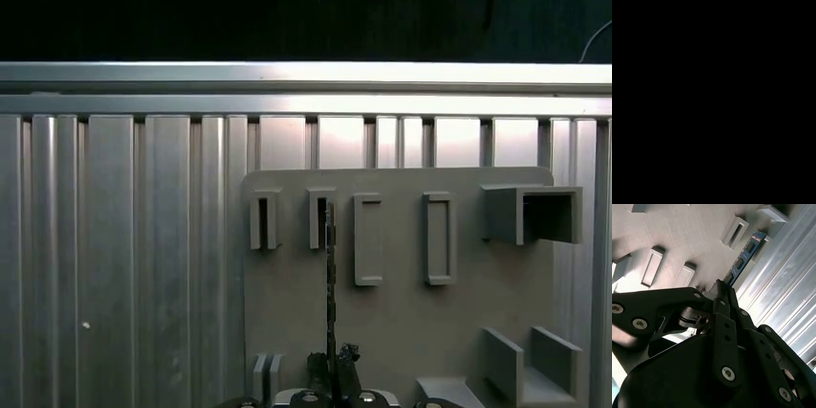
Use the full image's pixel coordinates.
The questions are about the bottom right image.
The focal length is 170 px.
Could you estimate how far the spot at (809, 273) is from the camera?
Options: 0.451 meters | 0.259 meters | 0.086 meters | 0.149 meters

0.259 meters

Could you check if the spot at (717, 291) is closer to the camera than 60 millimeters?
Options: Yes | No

No

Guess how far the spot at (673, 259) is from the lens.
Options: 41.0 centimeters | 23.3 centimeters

23.3 centimeters

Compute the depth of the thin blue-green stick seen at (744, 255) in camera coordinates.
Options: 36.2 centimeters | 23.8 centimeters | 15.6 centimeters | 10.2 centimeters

15.6 centimeters

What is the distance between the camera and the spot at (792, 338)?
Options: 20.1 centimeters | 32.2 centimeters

32.2 centimeters

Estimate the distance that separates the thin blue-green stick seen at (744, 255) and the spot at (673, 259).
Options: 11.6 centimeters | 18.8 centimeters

11.6 centimeters

